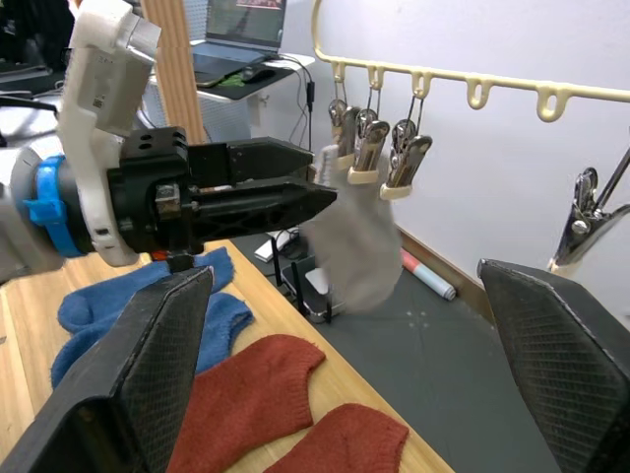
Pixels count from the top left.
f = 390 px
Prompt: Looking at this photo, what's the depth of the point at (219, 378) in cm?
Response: 33.2 cm

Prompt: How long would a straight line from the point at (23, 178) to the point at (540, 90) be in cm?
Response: 23.5 cm

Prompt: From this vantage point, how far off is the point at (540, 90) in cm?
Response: 17.2 cm

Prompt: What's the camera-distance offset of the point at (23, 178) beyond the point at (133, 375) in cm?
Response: 10.8 cm

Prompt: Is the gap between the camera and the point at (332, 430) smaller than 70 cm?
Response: yes

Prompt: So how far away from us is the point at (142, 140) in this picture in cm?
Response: 18.6 cm

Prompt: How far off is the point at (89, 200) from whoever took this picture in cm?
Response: 16.4 cm

